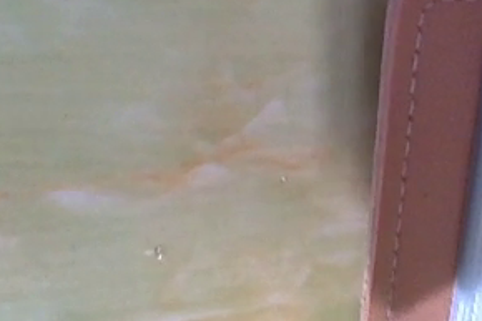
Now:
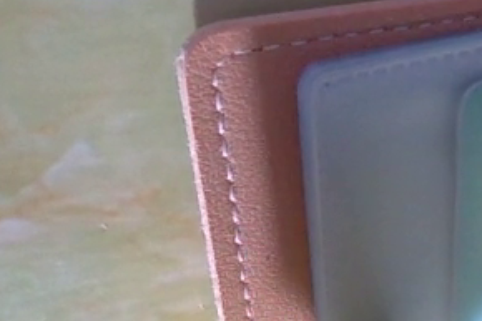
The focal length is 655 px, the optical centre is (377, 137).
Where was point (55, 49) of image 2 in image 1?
[272, 17]
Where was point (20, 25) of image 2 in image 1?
out of view
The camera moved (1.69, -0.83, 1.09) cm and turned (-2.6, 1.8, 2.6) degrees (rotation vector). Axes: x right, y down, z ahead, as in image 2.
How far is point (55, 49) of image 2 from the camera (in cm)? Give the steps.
In image 1: (272, 17)
Lens distortion: small
With the camera's turn undone = (272, 17) rotated by (2.6, -1.8, -2.6) degrees = (244, -9)
Shift in x = 244 − 55 = 189 px
Pixels from centre = 244 − 377 = -133 px
Depth = (focal length × move right − pixels from centre × move ahead) ÷ shift = (655 × 1.69 − (-133) × 1.09) ÷ 189 = (1106.95 − (-144.97)) ÷ 189 = 1251.92 ÷ 189 = 6.6 cm
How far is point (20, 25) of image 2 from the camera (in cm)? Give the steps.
In image 1: out of view, so can't triangulate
Depth by eye ≈ 6.4 cm
